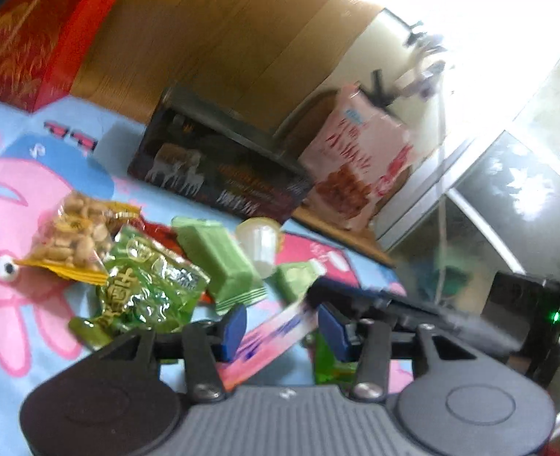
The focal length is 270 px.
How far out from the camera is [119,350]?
73 mm

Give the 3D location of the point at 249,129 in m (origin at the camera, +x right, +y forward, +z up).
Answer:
(-0.042, 0.355, 0.134)

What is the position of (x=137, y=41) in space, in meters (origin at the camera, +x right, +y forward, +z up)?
(-0.206, 0.286, 0.272)

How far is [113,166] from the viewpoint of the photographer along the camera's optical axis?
0.234 meters

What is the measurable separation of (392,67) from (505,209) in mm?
431

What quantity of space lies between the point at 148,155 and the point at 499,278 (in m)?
0.328

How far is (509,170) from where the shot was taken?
504mm

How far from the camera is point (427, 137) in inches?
23.51

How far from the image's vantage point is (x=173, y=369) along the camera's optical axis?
0.443 feet

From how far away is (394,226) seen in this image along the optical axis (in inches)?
28.46

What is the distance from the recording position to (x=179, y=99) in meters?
0.247

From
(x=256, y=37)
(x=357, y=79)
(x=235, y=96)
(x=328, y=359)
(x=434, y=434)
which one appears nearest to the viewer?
(x=434, y=434)

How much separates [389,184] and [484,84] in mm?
463

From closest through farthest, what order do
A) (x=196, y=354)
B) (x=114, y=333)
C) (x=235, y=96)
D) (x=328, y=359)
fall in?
(x=196, y=354) < (x=114, y=333) < (x=328, y=359) < (x=235, y=96)

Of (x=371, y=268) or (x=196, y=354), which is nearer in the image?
(x=196, y=354)

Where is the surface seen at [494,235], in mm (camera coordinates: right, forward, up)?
(517, 512, -8)

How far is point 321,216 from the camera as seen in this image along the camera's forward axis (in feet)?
1.620

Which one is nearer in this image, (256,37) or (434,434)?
(434,434)

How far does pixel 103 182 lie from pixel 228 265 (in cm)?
14.1

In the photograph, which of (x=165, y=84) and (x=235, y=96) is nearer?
(x=165, y=84)

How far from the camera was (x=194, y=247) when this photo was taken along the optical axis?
20.6 cm

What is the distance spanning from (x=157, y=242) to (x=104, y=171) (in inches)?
4.41

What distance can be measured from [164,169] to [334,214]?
0.328 metres
